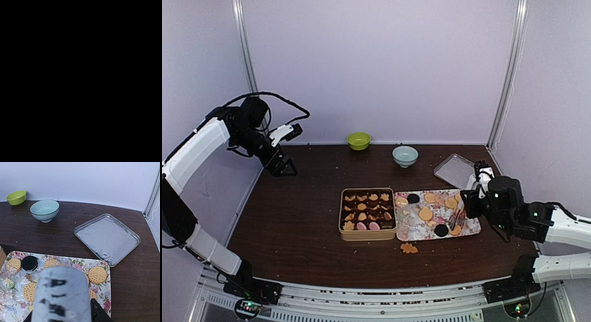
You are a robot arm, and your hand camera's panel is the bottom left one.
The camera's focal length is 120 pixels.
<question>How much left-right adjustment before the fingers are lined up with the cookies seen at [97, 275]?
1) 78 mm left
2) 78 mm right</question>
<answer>2</answer>
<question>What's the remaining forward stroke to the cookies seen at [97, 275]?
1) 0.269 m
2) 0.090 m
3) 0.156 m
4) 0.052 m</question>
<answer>3</answer>
